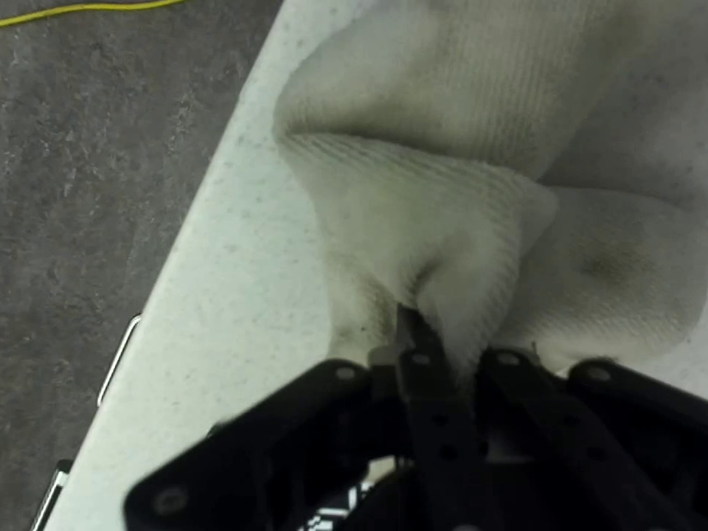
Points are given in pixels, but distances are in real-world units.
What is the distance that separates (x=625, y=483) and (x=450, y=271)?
0.068 m

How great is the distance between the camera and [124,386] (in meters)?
0.273

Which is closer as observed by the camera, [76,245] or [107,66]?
[107,66]

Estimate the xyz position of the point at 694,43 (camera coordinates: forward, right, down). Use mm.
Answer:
(198, 120, -79)

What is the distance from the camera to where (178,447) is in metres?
0.292

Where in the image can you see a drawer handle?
(116, 361)

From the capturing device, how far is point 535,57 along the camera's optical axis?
13.9cm

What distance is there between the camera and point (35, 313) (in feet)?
4.063

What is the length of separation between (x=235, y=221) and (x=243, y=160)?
0.090 ft

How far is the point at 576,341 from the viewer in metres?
0.159

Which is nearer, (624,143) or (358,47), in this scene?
(358,47)

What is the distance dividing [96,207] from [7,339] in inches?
17.65

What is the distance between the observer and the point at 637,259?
6.45 inches

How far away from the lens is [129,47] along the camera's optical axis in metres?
0.982

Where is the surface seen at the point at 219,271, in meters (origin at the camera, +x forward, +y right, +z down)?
(0.240, -0.061, 0.002)

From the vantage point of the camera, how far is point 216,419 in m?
0.282

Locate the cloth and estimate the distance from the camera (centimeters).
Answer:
(416, 198), 14.1 centimeters

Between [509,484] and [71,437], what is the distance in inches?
62.78

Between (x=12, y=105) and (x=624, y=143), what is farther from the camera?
(x=12, y=105)
